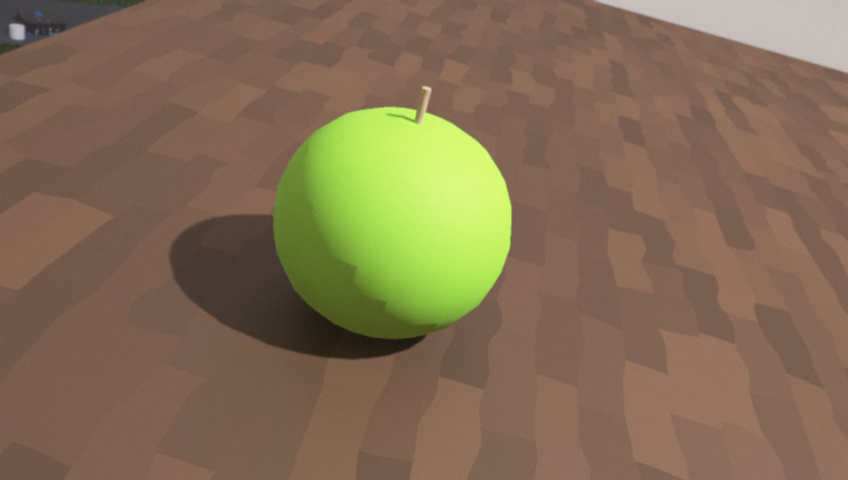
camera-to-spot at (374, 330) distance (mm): 208
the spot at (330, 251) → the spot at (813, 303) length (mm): 229
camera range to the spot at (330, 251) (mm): 194
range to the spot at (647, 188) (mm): 388
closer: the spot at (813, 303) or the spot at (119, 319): spot at (119, 319)
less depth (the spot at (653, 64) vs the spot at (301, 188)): spot at (301, 188)
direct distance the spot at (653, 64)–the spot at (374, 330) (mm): 506
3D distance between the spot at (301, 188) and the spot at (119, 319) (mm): 63
